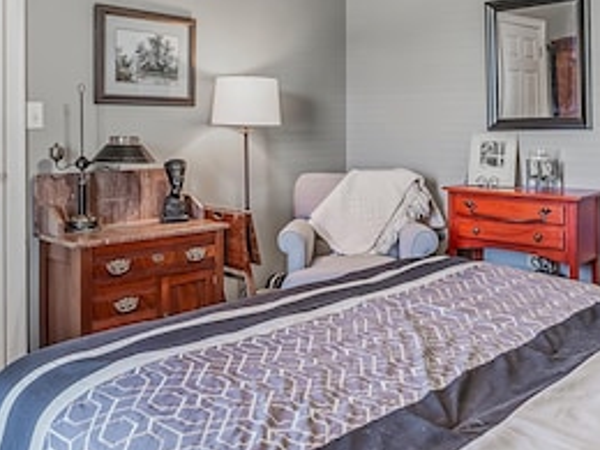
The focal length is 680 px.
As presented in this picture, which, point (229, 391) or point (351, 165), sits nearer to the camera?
point (229, 391)

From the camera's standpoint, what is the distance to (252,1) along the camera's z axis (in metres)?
3.87

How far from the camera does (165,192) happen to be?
349cm

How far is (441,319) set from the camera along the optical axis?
1732 mm

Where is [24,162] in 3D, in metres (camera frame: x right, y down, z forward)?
(-1.20, -0.29, 3.03)

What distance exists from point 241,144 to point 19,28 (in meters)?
1.35

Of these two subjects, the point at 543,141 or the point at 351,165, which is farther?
the point at 351,165

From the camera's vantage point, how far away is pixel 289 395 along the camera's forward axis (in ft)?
4.12

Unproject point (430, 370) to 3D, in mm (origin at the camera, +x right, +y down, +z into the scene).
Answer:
(263, 284, 1389)

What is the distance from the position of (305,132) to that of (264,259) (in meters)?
0.84

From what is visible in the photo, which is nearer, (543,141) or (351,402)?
(351,402)

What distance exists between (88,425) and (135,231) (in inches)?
75.4

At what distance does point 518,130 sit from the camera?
3.71m

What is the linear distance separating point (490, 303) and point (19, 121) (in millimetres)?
2183

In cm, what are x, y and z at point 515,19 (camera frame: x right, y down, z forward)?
(120, -114, 363)

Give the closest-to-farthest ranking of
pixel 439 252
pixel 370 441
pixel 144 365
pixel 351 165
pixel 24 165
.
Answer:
pixel 370 441, pixel 144 365, pixel 24 165, pixel 439 252, pixel 351 165

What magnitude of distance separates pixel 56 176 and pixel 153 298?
717 millimetres

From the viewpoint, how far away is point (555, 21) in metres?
3.47

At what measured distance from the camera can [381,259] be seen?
350 centimetres

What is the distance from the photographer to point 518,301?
1.86 m

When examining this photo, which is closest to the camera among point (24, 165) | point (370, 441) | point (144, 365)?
point (370, 441)

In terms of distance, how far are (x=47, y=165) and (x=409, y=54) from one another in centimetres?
225

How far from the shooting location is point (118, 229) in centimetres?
313
